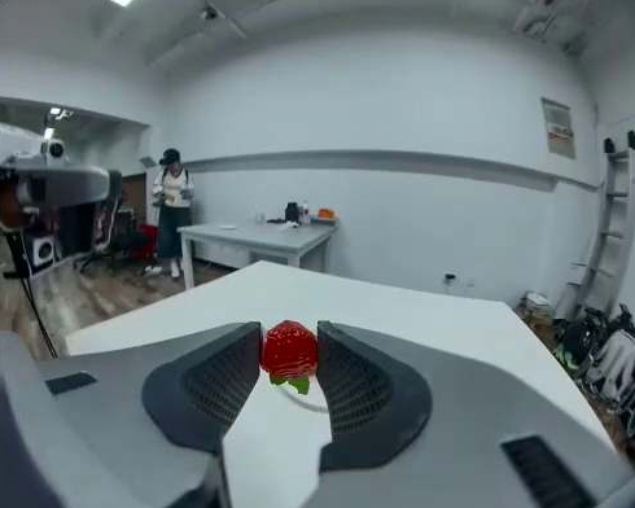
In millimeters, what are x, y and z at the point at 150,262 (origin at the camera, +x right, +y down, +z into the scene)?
(-2673, 225, 2524)

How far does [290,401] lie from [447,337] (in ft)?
1.12

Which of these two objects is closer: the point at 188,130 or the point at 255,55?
the point at 255,55

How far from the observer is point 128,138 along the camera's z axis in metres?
1.97

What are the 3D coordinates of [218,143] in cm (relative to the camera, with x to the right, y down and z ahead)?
(-119.8, -134.7, 195.5)

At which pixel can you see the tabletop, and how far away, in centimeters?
(393,309), 49.5 centimeters

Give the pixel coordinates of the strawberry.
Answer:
[290,351]

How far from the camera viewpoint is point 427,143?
143.0cm

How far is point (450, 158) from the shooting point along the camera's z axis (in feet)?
4.87

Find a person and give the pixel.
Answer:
(173, 213)

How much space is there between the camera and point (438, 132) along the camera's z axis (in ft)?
4.52

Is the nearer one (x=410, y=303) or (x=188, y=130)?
(x=410, y=303)

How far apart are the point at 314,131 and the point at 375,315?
1770 millimetres

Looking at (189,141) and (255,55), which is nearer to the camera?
(255,55)

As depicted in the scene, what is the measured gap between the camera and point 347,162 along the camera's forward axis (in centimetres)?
174.2

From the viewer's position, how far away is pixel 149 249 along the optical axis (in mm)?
2569

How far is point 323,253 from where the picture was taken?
6.664ft

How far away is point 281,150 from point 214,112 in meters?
1.18

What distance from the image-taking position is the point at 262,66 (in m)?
1.54

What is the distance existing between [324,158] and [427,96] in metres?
1.12
